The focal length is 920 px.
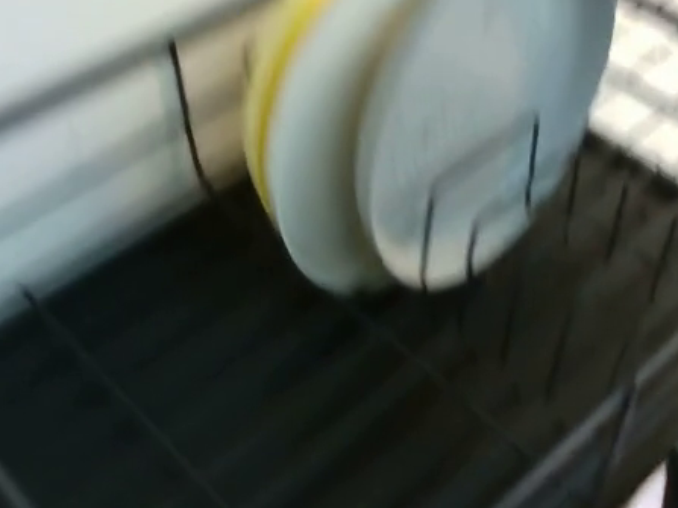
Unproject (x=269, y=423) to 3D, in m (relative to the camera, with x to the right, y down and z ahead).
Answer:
(-0.035, 0.085, 0.462)

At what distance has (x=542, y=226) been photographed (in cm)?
55.7

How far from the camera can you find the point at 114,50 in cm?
48.0

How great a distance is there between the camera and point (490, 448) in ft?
1.475

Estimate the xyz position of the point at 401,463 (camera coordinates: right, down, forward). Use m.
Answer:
(0.030, 0.102, 0.444)

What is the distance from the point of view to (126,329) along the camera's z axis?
0.506 m

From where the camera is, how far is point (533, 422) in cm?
46.0

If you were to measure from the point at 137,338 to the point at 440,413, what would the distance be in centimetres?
16.7

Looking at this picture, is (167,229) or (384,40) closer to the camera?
(384,40)

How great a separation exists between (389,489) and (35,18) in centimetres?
27.5

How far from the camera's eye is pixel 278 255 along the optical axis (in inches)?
21.32

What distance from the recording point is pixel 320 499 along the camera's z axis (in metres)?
0.432

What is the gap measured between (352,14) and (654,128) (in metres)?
0.310

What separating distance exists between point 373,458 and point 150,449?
0.109 metres

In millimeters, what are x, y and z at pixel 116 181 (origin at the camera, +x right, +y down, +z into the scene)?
(-126, -41, 531)

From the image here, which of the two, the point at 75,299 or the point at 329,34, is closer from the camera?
the point at 329,34

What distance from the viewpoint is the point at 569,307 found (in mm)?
512

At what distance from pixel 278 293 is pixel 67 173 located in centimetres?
12.9

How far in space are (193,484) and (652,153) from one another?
0.371 m

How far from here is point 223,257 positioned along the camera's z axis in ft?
1.774

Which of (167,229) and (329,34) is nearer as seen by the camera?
(329,34)
